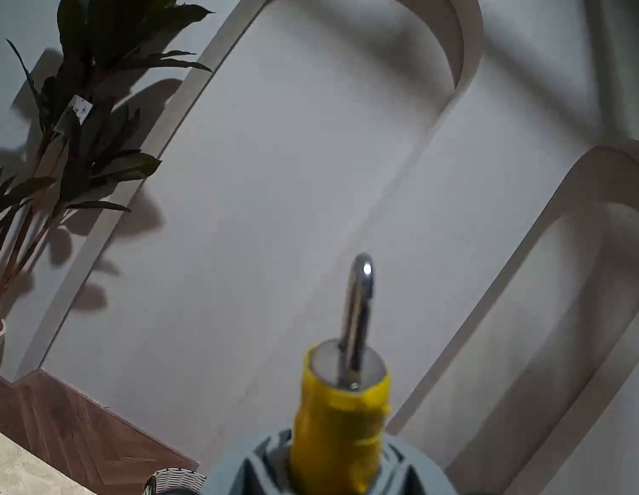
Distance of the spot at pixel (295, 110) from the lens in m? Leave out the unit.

1.61

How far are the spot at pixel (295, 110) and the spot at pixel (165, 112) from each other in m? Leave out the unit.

0.47

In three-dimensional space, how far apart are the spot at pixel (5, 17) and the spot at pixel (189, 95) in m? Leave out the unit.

0.89

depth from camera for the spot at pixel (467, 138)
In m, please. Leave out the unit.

1.46

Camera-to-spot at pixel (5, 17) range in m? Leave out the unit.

1.50

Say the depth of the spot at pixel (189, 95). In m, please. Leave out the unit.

1.51

